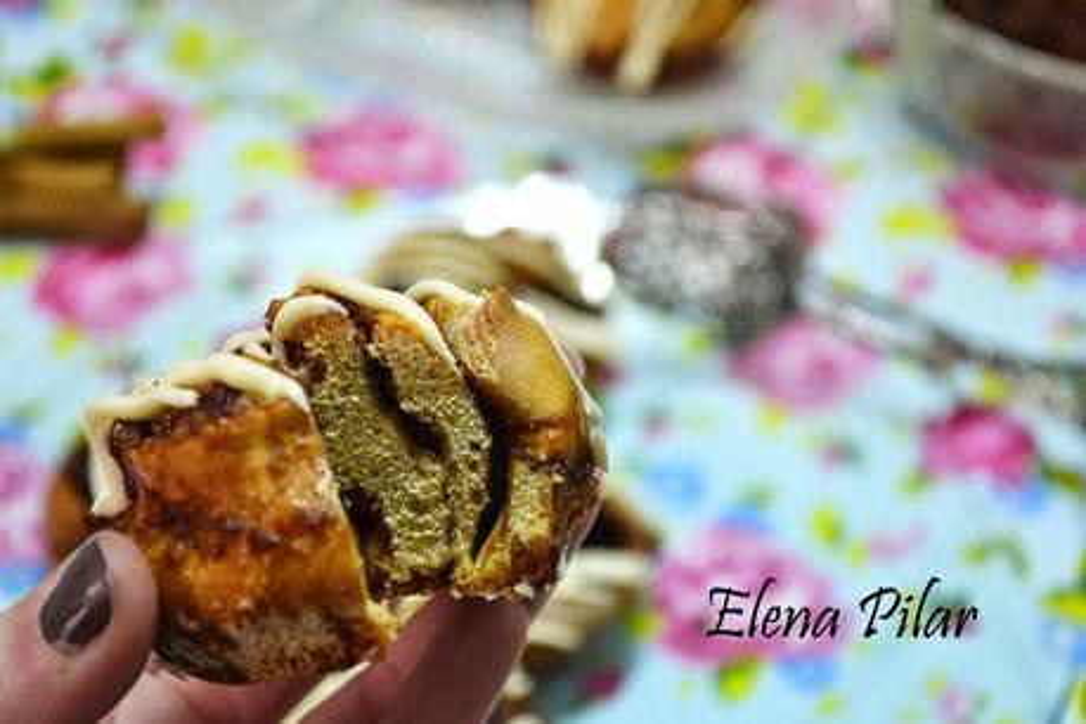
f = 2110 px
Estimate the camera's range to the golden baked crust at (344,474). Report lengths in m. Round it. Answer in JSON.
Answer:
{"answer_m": 0.26}
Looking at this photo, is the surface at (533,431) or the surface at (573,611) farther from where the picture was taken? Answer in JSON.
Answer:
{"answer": "surface at (573,611)"}
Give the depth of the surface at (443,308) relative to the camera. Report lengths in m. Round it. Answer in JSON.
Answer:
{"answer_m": 0.27}
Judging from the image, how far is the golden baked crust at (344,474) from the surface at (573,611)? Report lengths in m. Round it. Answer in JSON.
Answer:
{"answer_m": 0.12}
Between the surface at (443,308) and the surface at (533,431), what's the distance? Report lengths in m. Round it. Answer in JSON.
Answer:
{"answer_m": 0.02}
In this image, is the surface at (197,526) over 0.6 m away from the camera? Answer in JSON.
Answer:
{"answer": false}
